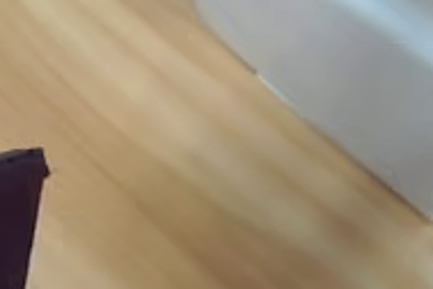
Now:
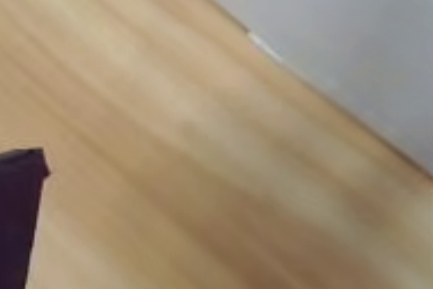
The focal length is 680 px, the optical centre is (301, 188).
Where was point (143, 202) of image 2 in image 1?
[152, 230]
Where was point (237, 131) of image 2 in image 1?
[242, 166]
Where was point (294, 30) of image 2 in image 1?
[300, 77]
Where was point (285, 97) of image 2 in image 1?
[288, 136]
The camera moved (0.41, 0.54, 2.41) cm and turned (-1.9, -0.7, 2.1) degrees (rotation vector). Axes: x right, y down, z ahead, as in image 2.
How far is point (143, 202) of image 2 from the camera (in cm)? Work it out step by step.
In image 1: (152, 230)
Lens distortion: small
With the camera's turn undone = (152, 230) rotated by (1.9, 0.7, -2.1) degrees = (162, 213)
Shift in x = 162 − 143 = 19 px
Pixels from centre = 162 − 301 = -139 px
Depth = (focal length × move right − pixels from centre × move ahead) ÷ shift = (680 × 0.41 − (-139) × 2.41) ÷ 19 = (278.8 − (-334.99)) ÷ 19 = 613.79 ÷ 19 = 32.3 cm
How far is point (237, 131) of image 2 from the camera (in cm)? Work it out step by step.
In image 1: (242, 166)
Lens distortion: small
With the camera's turn undone = (242, 166) rotated by (1.9, 0.7, -2.1) degrees = (249, 145)
Shift in y = 145 − 131 = 14 px
Pixels from centre = 145 − 188 = -43 px
Depth = (focal length × move down − pixels from centre × move ahead) ÷ shift = (680 × 0.54 − (-43) × 2.41) ÷ 14 = (367.2 − (-103.63)) ÷ 14 = 470.83 ÷ 14 = 33.6 cm
